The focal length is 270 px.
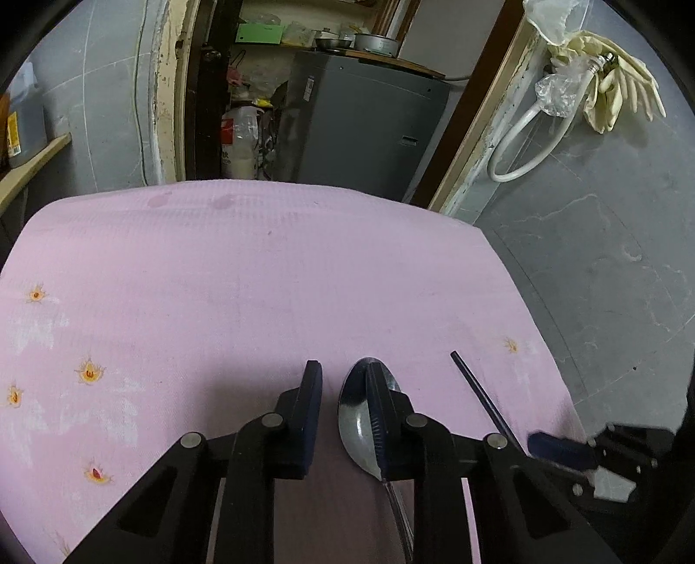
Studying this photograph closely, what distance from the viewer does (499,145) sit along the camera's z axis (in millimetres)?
396

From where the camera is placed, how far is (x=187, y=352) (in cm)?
10.4

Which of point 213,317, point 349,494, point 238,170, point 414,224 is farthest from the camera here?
point 238,170

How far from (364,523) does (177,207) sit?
0.20 meters

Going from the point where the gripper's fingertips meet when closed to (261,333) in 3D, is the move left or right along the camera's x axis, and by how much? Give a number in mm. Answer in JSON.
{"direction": "left", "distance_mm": 38}

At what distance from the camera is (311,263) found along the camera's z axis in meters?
0.15

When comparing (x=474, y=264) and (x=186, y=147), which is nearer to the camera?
(x=474, y=264)

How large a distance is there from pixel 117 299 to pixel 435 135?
107.1 centimetres

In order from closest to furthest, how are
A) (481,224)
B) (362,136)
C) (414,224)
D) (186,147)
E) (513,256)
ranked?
(414,224) → (186,147) → (513,256) → (481,224) → (362,136)

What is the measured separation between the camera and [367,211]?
198 millimetres

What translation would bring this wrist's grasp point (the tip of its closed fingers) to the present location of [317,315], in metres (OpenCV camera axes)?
(-0.013, -0.028, 0.006)

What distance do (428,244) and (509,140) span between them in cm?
40.8

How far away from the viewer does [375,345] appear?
0.14m

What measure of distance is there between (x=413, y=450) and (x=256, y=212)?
15.7 cm

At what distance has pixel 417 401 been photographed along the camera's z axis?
0.412 ft

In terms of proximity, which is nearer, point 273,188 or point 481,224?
point 273,188

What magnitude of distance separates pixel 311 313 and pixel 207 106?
4.051 ft

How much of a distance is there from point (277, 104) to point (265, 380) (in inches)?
57.84

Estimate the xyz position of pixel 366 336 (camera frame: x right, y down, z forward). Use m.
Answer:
(0.012, 0.018, 0.138)

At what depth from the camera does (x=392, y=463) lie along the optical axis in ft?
0.22

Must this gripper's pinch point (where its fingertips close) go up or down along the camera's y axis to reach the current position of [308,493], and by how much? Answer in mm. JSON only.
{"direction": "down", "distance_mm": 42}

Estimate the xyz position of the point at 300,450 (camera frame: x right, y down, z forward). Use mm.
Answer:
(-12, 43, 69)

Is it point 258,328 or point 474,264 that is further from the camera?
point 474,264

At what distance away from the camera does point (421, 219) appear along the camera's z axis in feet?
0.72

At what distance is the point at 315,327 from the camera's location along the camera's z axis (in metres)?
0.13

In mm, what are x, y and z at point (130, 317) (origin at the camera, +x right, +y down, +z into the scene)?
(-104, 7, 100)

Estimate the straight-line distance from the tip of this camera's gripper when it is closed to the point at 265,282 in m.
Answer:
0.06
